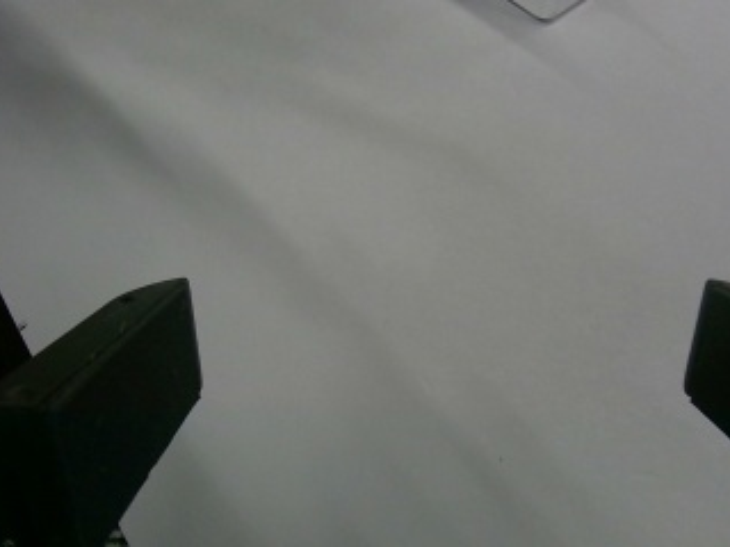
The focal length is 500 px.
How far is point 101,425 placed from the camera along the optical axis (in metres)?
0.065

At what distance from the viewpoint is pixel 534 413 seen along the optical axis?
0.177 metres

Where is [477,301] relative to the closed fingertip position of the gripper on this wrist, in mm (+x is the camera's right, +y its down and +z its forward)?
(30, 5, 86)

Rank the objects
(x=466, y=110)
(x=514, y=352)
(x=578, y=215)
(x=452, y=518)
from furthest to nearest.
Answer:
1. (x=466, y=110)
2. (x=578, y=215)
3. (x=514, y=352)
4. (x=452, y=518)

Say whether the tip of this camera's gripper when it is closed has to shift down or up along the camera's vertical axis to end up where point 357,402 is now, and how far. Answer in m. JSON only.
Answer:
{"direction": "down", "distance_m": 0.041}

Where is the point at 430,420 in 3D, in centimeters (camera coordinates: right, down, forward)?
(2.4, 5.3, 17.9)

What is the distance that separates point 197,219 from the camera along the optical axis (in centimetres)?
22.4

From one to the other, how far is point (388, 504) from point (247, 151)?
16.7 centimetres

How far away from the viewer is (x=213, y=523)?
0.559 feet

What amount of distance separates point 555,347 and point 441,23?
0.615ft

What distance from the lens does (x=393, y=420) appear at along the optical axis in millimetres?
180

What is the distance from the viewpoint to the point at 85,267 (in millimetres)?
217

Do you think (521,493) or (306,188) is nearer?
(521,493)

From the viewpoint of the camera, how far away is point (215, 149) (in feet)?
0.790

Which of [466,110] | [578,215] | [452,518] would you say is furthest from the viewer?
[466,110]

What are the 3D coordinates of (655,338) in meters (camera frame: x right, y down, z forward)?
(0.113, 0.025, 0.186)

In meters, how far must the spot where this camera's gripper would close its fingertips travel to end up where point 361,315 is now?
0.089

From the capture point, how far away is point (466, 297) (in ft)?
0.651

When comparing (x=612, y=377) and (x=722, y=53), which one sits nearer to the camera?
(x=612, y=377)

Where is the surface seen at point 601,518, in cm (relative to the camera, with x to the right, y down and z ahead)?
(8.0, 8.3, 16.2)

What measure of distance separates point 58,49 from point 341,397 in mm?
248

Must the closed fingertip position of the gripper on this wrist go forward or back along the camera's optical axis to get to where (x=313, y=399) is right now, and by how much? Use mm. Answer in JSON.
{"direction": "forward", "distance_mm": 74}

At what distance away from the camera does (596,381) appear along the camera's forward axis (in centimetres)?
18.0

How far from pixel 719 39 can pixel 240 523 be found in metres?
0.324

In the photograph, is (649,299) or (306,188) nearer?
(649,299)

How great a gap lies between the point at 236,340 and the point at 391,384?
0.063 meters

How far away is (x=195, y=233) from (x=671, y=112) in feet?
0.763
